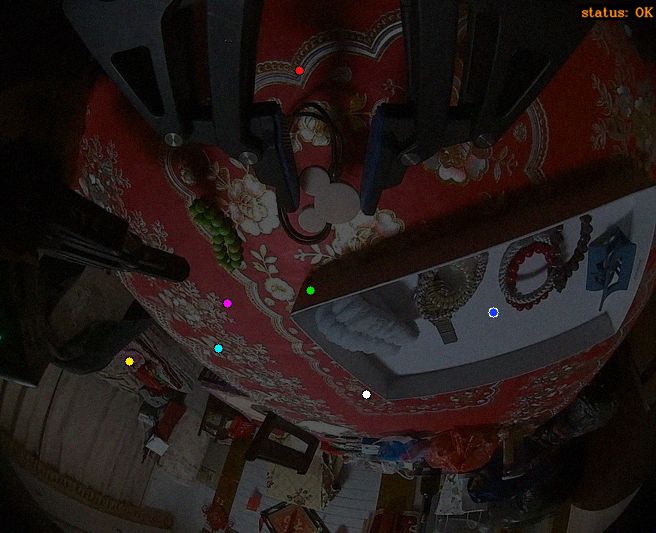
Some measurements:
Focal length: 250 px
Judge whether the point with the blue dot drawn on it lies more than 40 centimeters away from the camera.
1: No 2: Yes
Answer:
1: No
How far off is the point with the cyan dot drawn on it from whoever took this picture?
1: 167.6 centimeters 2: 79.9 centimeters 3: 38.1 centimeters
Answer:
3: 38.1 centimeters
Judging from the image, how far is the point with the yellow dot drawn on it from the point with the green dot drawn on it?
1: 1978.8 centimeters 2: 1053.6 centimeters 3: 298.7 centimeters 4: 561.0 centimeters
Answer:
3: 298.7 centimeters
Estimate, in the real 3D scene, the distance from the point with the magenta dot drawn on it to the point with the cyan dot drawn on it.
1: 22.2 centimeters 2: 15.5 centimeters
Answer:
2: 15.5 centimeters
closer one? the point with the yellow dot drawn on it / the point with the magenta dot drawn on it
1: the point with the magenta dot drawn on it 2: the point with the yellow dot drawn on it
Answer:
1: the point with the magenta dot drawn on it
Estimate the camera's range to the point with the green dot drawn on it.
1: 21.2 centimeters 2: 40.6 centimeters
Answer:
1: 21.2 centimeters
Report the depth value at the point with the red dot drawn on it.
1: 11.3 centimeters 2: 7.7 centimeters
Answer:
1: 11.3 centimeters
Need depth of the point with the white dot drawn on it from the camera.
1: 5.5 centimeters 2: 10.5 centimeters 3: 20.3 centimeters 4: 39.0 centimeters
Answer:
4: 39.0 centimeters
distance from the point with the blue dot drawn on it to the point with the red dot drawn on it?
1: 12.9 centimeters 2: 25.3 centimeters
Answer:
2: 25.3 centimeters
